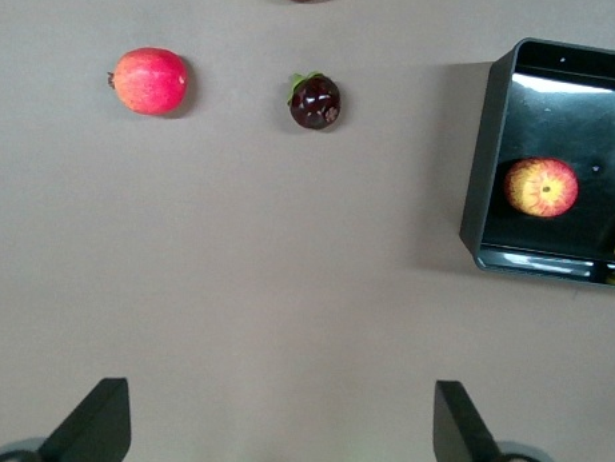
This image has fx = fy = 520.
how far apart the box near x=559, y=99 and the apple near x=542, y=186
12.8 cm or so.
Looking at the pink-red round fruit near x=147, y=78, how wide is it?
About 8.2 cm.
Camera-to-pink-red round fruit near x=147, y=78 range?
It's about 55.6 cm away.
